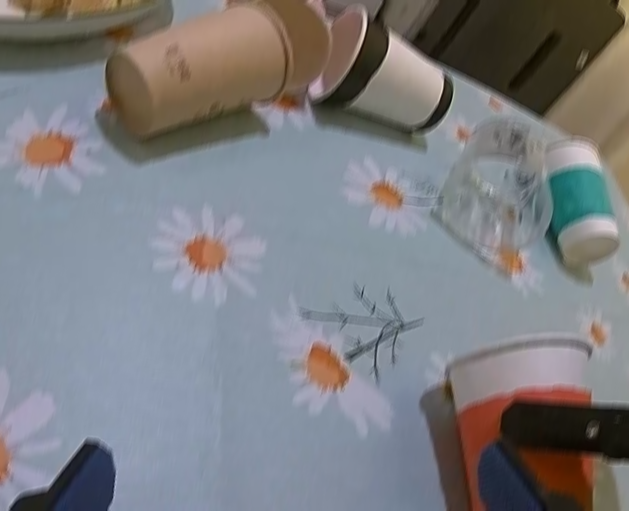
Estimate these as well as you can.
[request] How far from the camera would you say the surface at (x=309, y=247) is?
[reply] 24 centimeters
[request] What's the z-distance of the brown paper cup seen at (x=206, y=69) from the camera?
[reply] 22 centimeters
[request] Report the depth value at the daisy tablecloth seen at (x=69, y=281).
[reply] 18 centimeters
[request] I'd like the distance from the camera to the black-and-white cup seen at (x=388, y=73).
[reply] 30 centimeters
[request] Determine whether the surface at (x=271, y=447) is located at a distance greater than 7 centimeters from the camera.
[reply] yes
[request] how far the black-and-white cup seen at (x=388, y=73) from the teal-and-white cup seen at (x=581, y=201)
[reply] 19 centimeters
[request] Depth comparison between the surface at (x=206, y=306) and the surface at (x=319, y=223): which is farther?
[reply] the surface at (x=319, y=223)
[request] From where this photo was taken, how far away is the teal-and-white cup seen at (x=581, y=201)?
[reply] 34 centimeters
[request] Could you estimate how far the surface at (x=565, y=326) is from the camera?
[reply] 31 centimeters
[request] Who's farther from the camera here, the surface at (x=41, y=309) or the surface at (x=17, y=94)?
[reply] the surface at (x=17, y=94)
